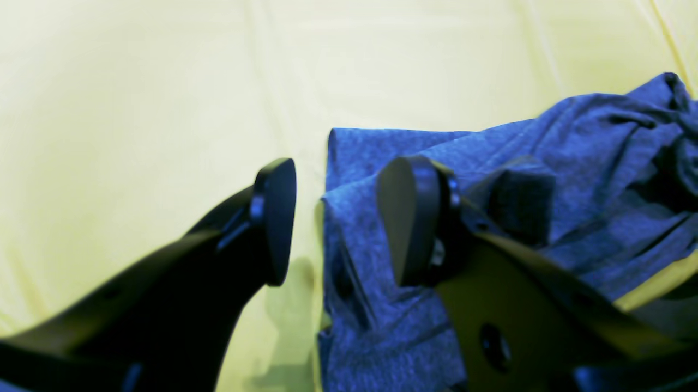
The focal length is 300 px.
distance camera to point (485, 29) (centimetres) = 29.4
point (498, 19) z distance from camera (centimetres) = 30.0
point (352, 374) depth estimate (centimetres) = 20.9
